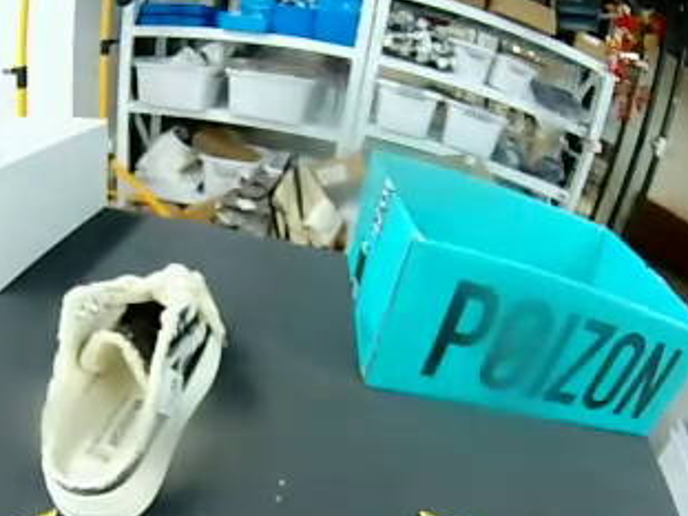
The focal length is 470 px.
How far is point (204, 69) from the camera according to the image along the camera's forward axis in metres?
2.07

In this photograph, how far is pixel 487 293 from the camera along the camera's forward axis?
0.39 m

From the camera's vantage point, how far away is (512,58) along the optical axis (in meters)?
2.08

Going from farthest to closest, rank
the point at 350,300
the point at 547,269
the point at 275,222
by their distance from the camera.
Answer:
the point at 275,222, the point at 547,269, the point at 350,300

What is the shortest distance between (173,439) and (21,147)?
607 millimetres

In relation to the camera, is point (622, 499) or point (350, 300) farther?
point (350, 300)

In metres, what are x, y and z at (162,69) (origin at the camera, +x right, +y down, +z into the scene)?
(-0.836, -0.982, 2.092)

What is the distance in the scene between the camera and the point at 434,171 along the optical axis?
62.7 centimetres

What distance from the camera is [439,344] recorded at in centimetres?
41.1

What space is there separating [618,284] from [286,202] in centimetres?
144.7

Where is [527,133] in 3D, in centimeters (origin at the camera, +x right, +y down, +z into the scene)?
(97.5, -67.9, 227.9)

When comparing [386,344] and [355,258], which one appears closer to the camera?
[386,344]

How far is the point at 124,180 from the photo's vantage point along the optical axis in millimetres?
2317

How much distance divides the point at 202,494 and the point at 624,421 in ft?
1.56

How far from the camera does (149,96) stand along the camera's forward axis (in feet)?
7.16

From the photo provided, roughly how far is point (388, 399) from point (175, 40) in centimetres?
261.9

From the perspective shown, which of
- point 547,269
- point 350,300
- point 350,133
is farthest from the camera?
point 350,133

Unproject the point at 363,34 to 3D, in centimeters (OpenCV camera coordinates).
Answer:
(14.0, -105.9, 203.8)

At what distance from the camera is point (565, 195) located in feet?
7.46

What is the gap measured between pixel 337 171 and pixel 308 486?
1941 mm

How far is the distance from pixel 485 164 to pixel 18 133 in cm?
201.5

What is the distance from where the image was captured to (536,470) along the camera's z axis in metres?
0.38

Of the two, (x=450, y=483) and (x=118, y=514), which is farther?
(x=450, y=483)
